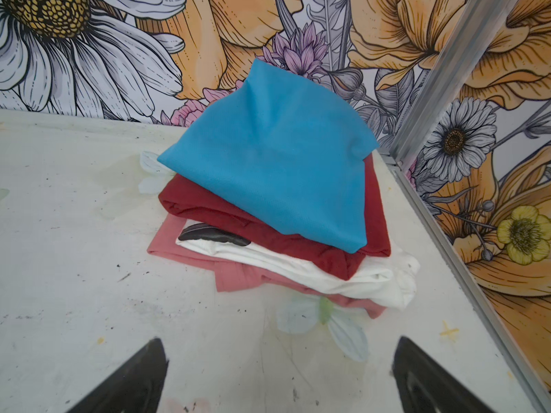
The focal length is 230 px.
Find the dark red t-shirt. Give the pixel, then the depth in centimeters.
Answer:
(206, 207), 21.9 centimeters

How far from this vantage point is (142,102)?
1.298 ft

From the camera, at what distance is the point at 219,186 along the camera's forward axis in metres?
0.20

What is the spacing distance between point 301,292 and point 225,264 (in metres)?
0.08

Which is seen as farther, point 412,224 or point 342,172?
point 412,224

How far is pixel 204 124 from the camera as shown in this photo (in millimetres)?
221

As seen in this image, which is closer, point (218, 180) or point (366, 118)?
point (218, 180)

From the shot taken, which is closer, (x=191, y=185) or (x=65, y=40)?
(x=191, y=185)

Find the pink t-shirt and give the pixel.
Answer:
(238,279)

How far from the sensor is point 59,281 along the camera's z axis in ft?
0.66

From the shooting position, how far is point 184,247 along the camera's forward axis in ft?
0.74

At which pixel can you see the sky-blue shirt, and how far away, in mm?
(278, 153), 220 mm

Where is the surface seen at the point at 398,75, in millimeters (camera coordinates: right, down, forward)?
(207, -204, 395)

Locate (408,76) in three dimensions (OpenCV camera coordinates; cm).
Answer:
(22.5, -20.3, 39.7)

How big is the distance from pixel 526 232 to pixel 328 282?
0.860 ft

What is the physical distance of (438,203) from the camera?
399mm

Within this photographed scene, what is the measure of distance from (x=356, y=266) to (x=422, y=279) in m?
0.11

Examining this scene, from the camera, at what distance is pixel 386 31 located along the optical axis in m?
0.35

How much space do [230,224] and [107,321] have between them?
121 mm

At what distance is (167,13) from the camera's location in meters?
0.32
